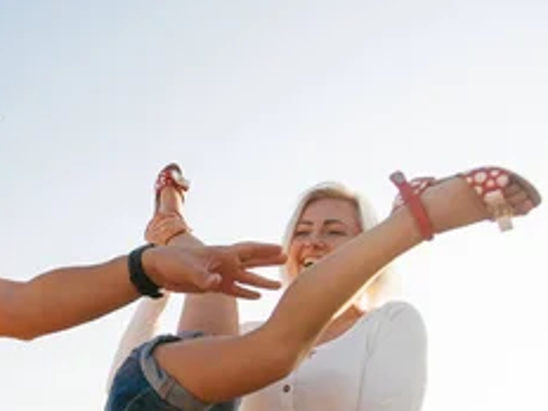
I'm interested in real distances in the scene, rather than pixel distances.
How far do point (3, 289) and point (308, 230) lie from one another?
1.56 metres

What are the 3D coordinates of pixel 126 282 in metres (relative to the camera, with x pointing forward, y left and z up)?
(3.29, 0.58, -0.30)

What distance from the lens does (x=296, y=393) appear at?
3.65m

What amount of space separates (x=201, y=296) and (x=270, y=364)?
2.17ft

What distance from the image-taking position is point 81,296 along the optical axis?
3343 millimetres

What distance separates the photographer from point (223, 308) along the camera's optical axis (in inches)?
133

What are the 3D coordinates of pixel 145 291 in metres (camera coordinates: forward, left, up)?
(3.28, 0.50, -0.34)

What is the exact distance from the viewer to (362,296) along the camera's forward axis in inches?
162

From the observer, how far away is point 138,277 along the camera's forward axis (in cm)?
327

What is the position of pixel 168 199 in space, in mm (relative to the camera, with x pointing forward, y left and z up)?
(3980, 494, 28)

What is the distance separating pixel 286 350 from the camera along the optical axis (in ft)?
9.27

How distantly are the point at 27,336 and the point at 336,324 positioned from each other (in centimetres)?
146

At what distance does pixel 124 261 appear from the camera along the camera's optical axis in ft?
10.8

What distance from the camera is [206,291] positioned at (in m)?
3.29

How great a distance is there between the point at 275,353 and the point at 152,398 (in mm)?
466

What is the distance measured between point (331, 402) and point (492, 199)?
1110 millimetres

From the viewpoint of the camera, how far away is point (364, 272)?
2.96 m

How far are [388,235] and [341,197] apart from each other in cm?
137
